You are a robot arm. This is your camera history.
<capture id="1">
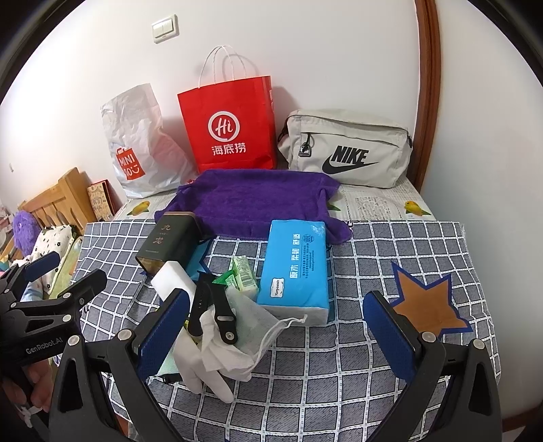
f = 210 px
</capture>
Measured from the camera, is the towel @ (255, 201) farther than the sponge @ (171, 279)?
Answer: yes
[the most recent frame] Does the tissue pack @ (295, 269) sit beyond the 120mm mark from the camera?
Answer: yes
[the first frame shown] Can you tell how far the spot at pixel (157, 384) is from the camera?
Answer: Its depth is about 198mm.
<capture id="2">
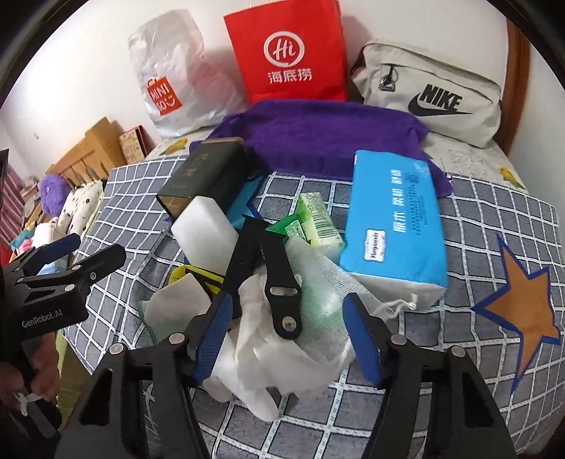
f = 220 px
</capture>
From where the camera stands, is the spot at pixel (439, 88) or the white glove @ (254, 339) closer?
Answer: The white glove @ (254, 339) is nearer the lens.
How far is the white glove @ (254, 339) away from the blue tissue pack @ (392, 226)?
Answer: Roughly 129mm.
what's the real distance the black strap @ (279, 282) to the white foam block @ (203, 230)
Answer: Estimated: 92mm.
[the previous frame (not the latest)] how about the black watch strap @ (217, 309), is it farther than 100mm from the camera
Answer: yes
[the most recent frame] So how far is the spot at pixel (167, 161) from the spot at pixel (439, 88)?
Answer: That's roughly 557mm.
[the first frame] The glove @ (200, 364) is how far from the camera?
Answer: It's 177mm away.
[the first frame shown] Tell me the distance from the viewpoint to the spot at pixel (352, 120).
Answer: The spot at pixel (352, 120) sits about 448mm away.
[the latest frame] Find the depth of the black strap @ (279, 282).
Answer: Approximately 149mm.
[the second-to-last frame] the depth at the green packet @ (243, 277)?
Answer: Estimated at 261mm.
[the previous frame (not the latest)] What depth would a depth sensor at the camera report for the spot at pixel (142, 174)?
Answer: The camera is 477mm from the spot at pixel (142, 174).
